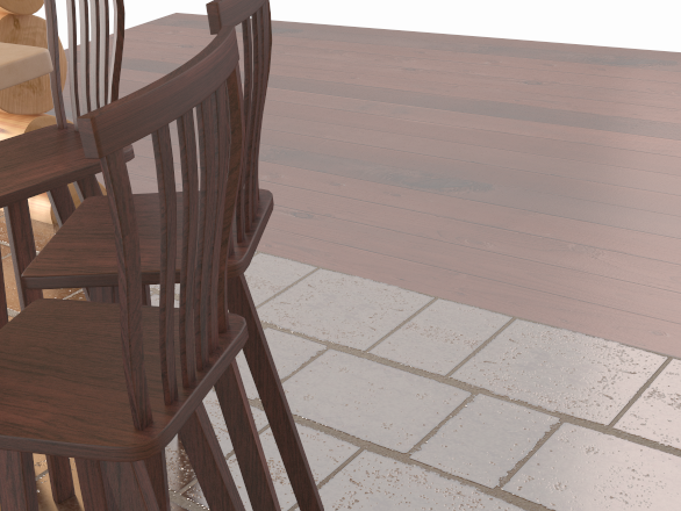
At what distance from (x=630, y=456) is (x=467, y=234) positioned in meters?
1.48

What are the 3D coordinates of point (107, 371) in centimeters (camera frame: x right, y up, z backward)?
(-36, -18, -157)

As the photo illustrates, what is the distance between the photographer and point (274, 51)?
679 centimetres

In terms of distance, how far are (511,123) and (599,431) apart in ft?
8.43

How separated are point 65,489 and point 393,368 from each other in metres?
1.02

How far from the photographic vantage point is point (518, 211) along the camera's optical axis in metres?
4.08

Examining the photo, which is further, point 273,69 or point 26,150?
point 273,69

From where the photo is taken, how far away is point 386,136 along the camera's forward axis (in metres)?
5.06

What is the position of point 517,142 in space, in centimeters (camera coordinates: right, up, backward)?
(82, 52, -479)

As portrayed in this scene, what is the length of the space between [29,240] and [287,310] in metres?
1.20

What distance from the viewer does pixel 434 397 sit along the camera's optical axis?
295 centimetres

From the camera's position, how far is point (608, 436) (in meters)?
2.70

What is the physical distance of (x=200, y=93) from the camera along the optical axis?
1.33m

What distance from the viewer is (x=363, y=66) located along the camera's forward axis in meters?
6.24

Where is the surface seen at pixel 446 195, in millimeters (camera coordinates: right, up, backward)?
(441, 246, -4302)

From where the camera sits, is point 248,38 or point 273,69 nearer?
point 248,38

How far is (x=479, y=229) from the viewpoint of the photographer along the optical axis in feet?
13.0

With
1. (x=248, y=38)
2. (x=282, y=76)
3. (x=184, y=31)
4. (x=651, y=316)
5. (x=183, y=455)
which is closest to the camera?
(x=248, y=38)

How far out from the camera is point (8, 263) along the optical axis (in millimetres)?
4132

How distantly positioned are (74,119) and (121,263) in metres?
1.55

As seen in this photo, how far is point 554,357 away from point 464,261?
2.40 feet

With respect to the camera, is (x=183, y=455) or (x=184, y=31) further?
(x=184, y=31)

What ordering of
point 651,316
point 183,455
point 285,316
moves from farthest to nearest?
point 285,316 → point 651,316 → point 183,455
